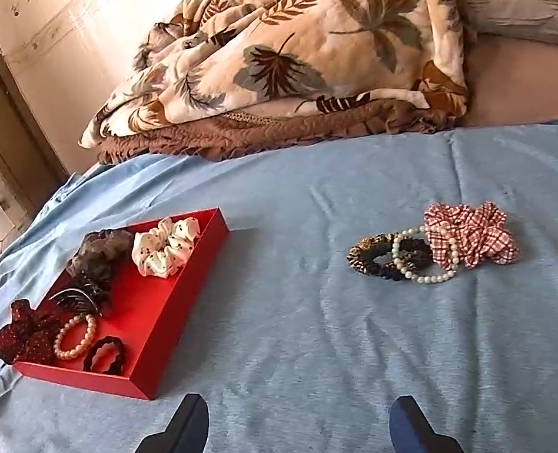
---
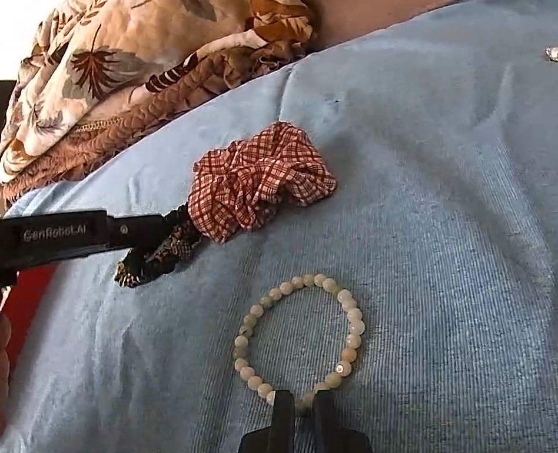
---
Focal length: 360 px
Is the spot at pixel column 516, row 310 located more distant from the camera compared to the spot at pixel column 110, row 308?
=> no
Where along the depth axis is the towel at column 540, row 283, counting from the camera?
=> approx. 10.3 cm
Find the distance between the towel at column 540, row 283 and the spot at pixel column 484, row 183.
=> approx. 6.1 cm
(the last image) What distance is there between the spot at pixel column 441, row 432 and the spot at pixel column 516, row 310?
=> approx. 5.0 cm
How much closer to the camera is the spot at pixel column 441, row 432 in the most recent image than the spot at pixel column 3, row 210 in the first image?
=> 91.7 cm
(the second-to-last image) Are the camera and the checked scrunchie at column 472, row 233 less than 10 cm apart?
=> no
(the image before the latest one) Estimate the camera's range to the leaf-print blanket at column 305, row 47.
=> approx. 51.1 cm
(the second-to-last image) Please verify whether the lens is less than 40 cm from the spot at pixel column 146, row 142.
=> no
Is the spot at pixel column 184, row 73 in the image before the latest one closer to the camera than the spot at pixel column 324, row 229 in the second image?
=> no
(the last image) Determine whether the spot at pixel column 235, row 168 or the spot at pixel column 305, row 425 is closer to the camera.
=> the spot at pixel column 305, row 425
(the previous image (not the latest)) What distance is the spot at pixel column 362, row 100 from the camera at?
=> approx. 54.6 cm
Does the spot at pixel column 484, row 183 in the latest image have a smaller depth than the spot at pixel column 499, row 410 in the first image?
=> yes
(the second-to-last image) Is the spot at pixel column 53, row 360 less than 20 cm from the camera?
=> no
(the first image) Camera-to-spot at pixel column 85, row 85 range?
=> approx. 106.5 cm
